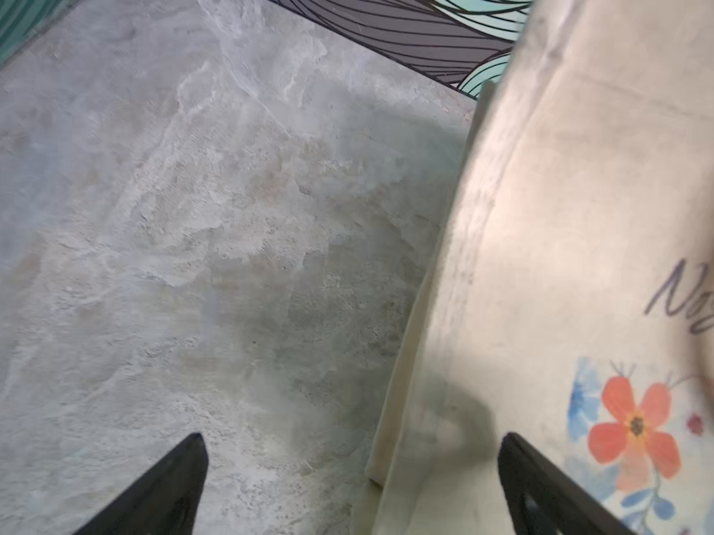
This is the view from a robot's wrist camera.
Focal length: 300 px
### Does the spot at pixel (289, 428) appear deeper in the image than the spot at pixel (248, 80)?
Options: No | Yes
No

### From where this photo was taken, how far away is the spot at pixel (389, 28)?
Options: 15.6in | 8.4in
15.6in

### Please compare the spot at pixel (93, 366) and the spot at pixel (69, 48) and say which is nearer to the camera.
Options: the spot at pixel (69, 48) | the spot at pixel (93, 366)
the spot at pixel (93, 366)

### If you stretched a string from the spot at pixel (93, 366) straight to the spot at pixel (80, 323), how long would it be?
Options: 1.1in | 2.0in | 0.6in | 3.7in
1.1in

